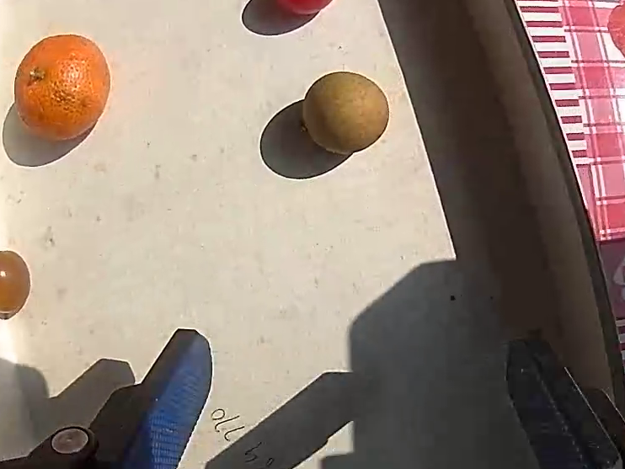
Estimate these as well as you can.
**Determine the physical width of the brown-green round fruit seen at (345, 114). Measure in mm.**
26mm

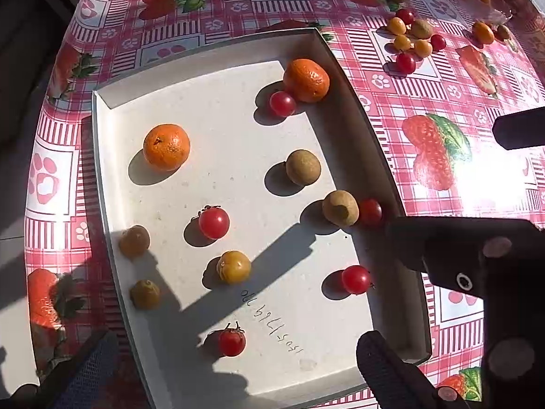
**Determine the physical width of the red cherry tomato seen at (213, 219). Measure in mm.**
22mm

